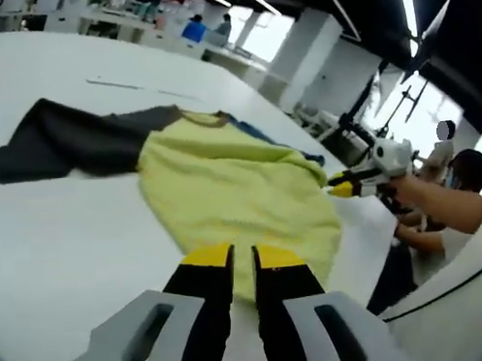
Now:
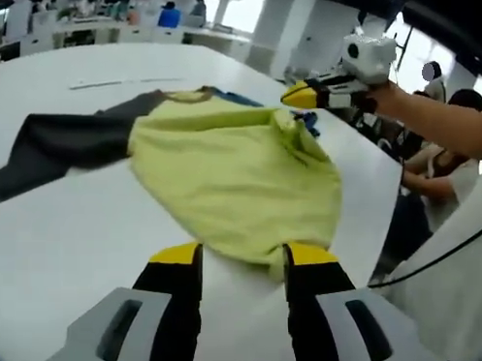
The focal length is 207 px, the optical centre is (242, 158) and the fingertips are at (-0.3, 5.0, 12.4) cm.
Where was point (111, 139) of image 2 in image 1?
[121, 149]
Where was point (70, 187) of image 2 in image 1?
[72, 189]
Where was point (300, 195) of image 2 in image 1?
[302, 240]
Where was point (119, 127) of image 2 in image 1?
[132, 137]
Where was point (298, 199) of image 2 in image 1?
[299, 245]
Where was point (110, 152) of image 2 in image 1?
[118, 162]
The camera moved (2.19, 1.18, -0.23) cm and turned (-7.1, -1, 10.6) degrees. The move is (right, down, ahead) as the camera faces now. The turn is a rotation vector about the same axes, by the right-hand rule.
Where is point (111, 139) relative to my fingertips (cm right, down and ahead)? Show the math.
Match in image 1: (121, 149)
Lens distortion: too large to triangulate
Depth by eye ≈ 20.9 cm
Right of the camera ≈ -15.6 cm
Down from the camera ≈ -2.3 cm
Offset = (right, down, depth) - fingertips = (-15.6, -2.3, 20.9) - (-0.3, 5.0, 12.4) = (-15.3, -7.3, 8.5) cm
Is that point where the fingertips would close? no
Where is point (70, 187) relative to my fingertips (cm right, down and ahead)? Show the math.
Match in image 1: (72, 189)
Lens distortion: too large to triangulate
Depth by eye ≈ 16.1 cm
Right of the camera ≈ -18.3 cm
Down from the camera ≈ 3.0 cm
Offset = (right, down, depth) - fingertips = (-18.3, 3.0, 16.1) - (-0.3, 5.0, 12.4) = (-18.0, -2.0, 3.7) cm
Is that point where the fingertips would close? no
